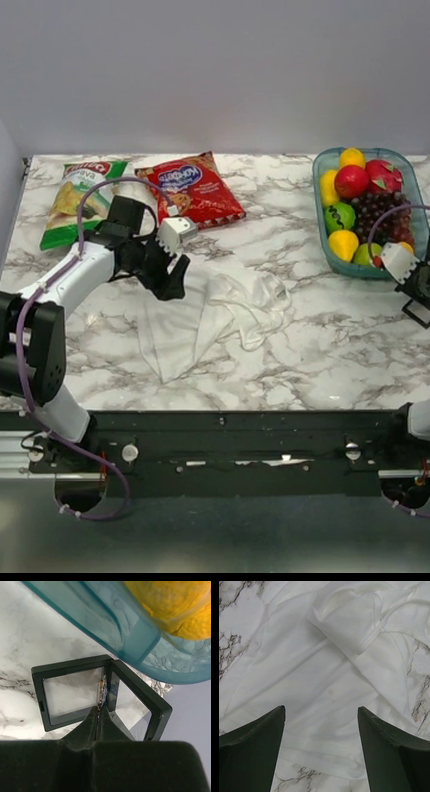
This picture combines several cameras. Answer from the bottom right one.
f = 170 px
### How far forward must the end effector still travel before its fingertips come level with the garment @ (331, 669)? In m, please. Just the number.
0.076

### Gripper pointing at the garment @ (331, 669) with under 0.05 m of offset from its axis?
Yes.

